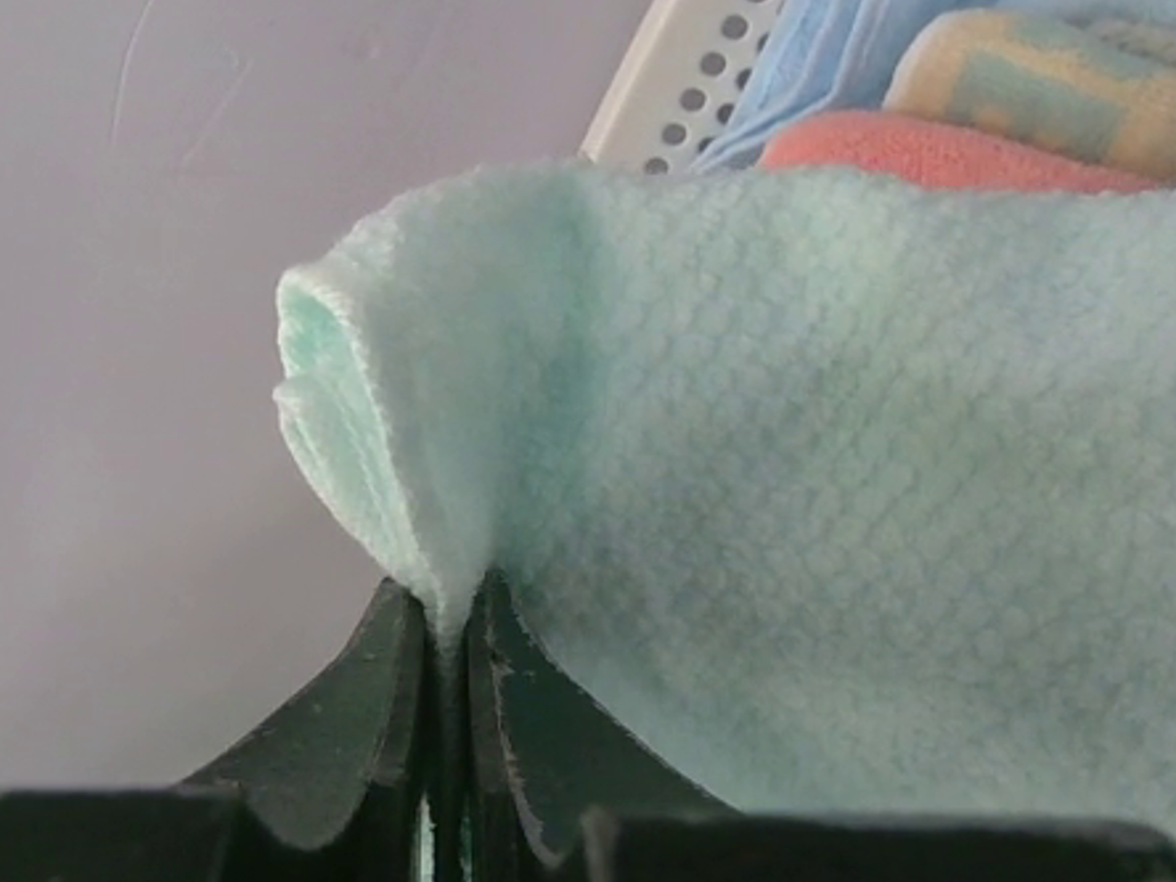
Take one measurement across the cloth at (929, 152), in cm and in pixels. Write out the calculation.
Physical size ≈ 8.1 cm
Opposite edges: (780, 135), (1146, 177)
Size in the image = sqrt((1146 - 780)^2 + (177 - 135)^2) = 368 px
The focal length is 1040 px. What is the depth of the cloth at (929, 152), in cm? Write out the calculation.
Distance from the camera = focal length * physical size / size in the image = 1040 * 8.1 / 368 = 22.9 cm
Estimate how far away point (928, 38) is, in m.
0.242
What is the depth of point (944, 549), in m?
0.134
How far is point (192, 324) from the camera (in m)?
0.354
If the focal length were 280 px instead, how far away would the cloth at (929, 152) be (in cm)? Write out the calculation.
Distance from the camera = focal length * physical size / size in the image = 280 * 8.1 / 368 = 6.2 cm
